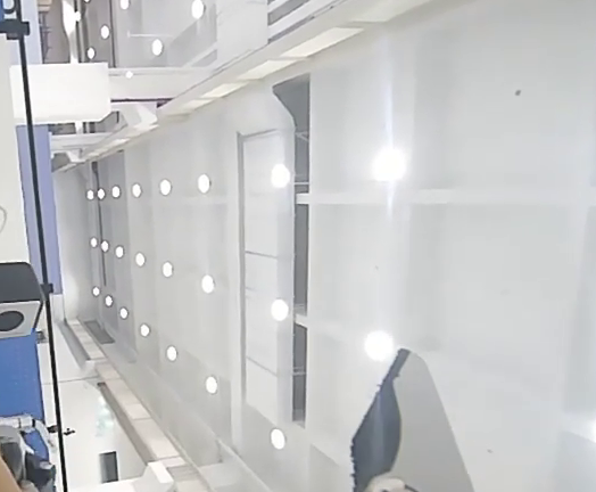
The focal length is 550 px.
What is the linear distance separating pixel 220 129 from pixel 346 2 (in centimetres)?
258.5

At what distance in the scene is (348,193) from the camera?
5.824 metres

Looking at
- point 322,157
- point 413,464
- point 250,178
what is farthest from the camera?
point 250,178

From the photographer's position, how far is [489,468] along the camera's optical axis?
4824mm

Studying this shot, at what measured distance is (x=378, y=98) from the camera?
5588 mm

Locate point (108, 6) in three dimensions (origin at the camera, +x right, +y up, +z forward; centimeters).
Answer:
(-287.2, 380.0, 858.6)

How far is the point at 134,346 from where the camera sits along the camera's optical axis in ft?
28.151

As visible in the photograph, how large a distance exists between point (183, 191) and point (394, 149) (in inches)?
136.82

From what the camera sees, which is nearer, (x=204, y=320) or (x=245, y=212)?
(x=245, y=212)

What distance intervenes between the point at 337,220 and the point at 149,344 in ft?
13.409

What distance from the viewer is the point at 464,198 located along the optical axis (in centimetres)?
501.8

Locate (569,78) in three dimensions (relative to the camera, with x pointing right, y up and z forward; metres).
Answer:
(1.776, 1.112, 4.560)

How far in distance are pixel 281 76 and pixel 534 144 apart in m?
2.694

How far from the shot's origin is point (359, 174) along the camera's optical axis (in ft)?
18.801

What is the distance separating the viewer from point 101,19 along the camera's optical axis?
8590 millimetres

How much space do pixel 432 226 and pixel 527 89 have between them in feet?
3.845

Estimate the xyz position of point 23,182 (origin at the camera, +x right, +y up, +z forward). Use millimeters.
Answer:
(-1556, 409, 2977)

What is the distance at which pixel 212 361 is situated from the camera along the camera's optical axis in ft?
25.072

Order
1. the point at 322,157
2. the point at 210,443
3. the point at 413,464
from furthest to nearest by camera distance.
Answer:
the point at 210,443 > the point at 322,157 > the point at 413,464

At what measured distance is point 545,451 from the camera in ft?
15.016

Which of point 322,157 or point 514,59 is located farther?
point 322,157

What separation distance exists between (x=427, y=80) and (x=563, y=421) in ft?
9.407

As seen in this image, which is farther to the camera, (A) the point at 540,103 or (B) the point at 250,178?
(B) the point at 250,178
